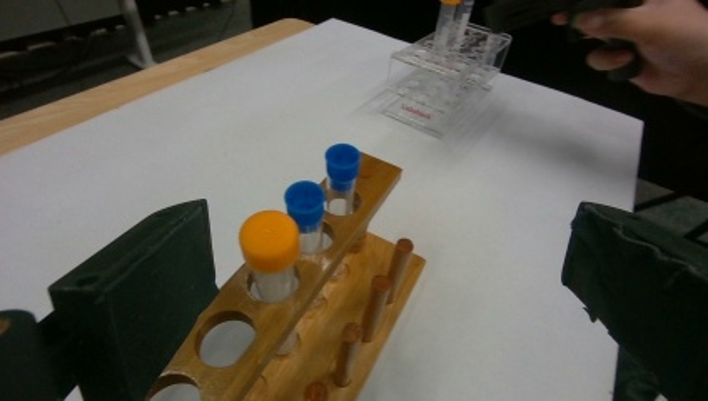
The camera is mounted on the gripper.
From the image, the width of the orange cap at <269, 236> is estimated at two centimetres.
